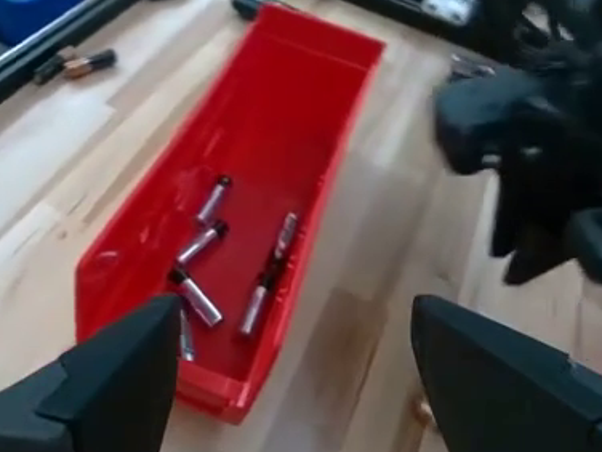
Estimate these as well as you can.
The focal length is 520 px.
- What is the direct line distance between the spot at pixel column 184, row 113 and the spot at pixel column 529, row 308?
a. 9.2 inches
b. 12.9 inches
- b
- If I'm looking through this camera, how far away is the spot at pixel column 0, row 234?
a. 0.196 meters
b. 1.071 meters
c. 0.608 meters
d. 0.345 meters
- d
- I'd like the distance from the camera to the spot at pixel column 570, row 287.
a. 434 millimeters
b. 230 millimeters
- a
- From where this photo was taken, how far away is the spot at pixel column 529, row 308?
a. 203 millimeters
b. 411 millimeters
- b
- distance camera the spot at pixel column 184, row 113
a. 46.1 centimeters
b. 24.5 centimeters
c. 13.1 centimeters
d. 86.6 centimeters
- a
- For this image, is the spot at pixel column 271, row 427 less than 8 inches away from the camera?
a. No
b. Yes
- a
